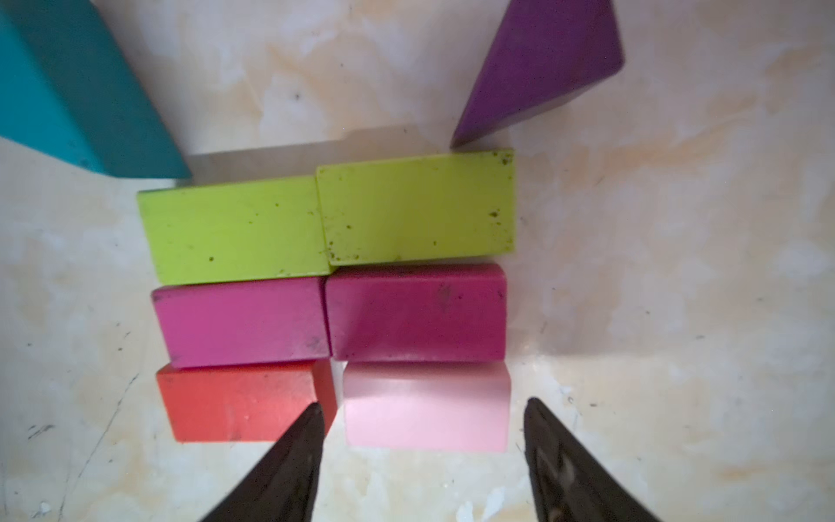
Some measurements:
**Question:** If the gripper moved left, as seen from its wrist camera, would that carry it toward the rectangular red block located at (239,403)?
**Answer:** yes

**Question:** Suppose the rectangular red block located at (239,403) stays put and the pale pink block located at (413,405) is blown toward it. Would the pale pink block located at (413,405) drift to the right in the photo?
**Answer:** no

